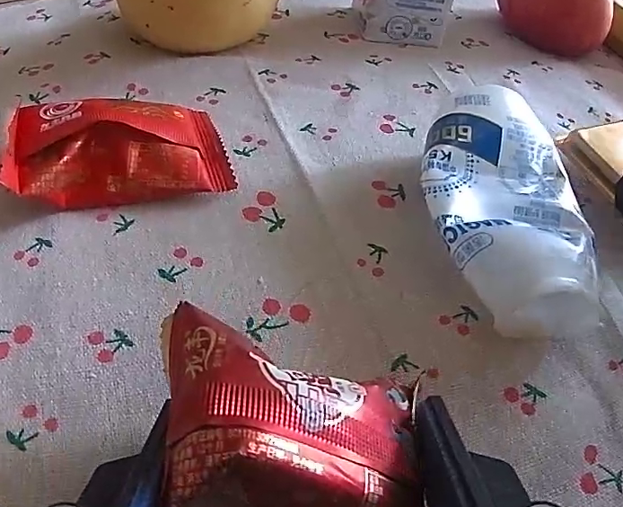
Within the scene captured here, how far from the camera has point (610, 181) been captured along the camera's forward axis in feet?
0.625

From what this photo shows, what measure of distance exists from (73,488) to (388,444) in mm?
73

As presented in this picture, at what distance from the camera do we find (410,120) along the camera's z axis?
0.225 m

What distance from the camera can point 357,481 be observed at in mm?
92

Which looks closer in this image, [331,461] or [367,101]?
[331,461]

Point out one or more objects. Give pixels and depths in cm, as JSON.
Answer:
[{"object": "crushed white plastic bag", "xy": [509, 208], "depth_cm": 16.7}, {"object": "crumpled red snack wrapper", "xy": [290, 422], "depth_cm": 9.4}]

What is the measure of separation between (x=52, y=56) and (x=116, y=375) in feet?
0.602

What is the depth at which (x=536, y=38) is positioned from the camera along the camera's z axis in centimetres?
29.1

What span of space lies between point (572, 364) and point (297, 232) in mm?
95

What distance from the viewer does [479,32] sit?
30.0cm

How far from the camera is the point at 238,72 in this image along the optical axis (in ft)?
0.777

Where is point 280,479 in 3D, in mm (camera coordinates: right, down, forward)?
(-5, 39, 90)

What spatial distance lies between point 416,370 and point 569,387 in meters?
0.047

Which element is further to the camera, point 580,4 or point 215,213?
point 580,4

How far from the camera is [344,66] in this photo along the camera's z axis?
25.0 cm

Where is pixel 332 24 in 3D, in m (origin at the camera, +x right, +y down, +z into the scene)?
(0.012, -0.125, 0.282)

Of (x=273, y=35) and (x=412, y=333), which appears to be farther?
(x=273, y=35)

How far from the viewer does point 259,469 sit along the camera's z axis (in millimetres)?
89
